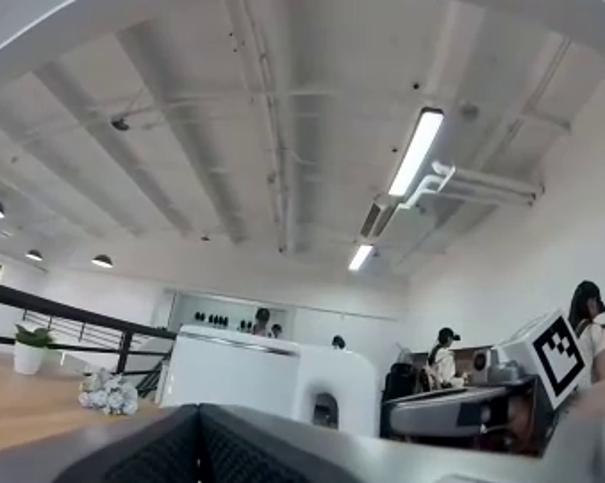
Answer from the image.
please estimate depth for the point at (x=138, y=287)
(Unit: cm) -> 579.2 cm
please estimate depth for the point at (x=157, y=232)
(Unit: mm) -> 6521 mm
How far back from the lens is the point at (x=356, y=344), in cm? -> 623.9 cm
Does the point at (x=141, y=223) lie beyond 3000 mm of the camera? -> Yes
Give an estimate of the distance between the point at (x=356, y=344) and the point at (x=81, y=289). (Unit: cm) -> 720.8 cm
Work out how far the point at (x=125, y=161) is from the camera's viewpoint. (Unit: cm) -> 416.0 cm
